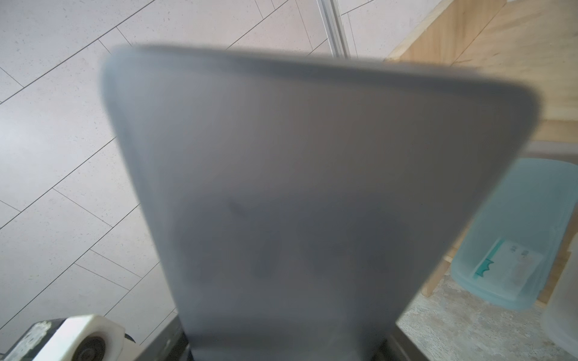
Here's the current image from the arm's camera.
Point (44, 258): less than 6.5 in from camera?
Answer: no
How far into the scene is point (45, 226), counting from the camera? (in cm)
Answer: 39.0 cm
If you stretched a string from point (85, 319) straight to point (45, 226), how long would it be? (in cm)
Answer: 41.5 cm
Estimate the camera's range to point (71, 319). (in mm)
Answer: 134 mm
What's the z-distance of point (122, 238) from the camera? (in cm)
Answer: 46.2 cm
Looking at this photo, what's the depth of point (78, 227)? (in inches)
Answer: 16.4 in
